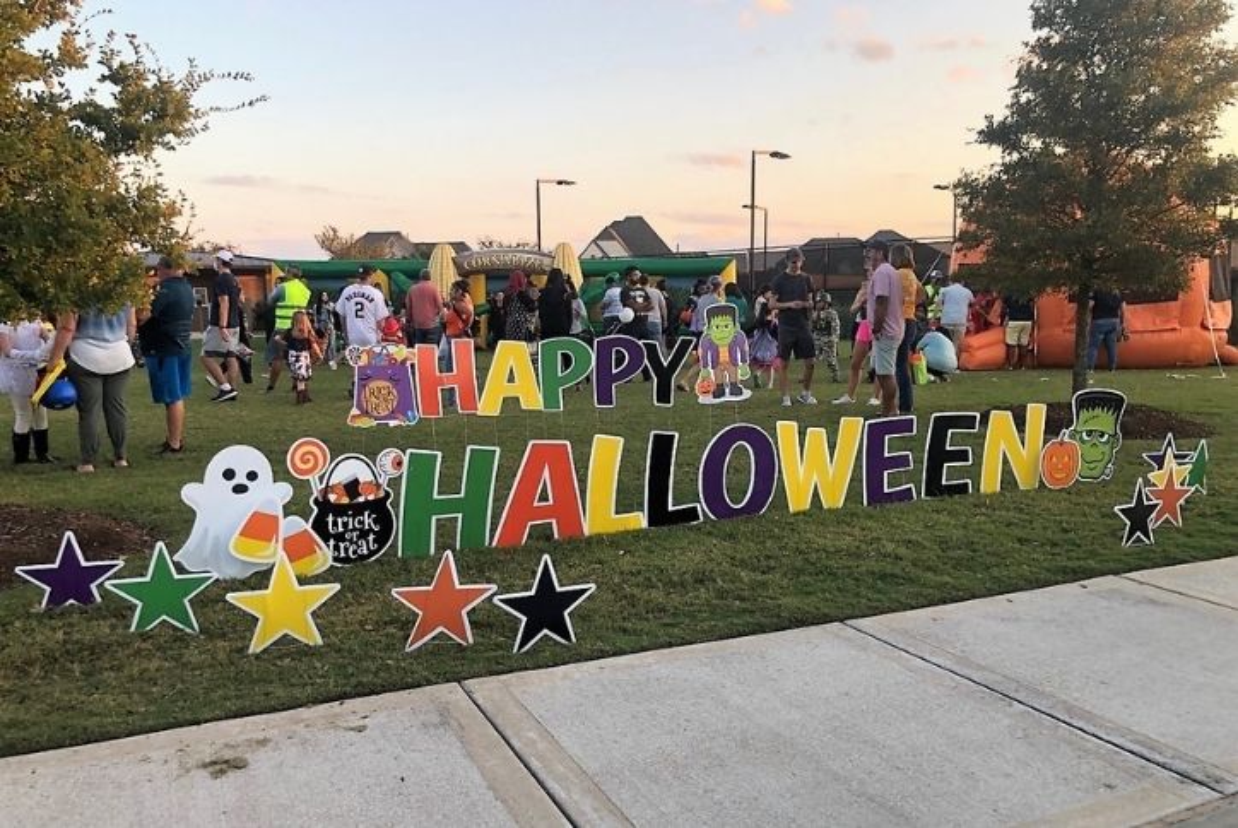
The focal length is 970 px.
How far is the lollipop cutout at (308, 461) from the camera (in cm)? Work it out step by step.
Edge pixels: (316, 438), (298, 479)
Real span ≈ 21.3 cm
Span in pixels = √((316 - 298)² + (479 - 438)²) = 45 px
Distance from the camera = focal length × real span / span in pixels = 970 × 21.3 / 45 = 459.1 cm
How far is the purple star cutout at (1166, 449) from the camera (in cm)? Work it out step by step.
Edge pixels: (1145, 462), (1175, 438)
Real span ≈ 23.5 cm
Span in pixels = √((1175 - 1145)² + (462 - 438)²) = 38 px
Distance from the camera = focal length × real span / span in pixels = 970 × 23.5 / 38 = 599.9 cm
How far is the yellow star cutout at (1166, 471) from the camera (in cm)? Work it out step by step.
Edge pixels: (1147, 474), (1188, 474)
Real span ≈ 23.5 cm
Span in pixels = 1188 - 1147 = 41 px
Distance from the camera = focal length × real span / span in pixels = 970 × 23.5 / 41 = 556.0 cm
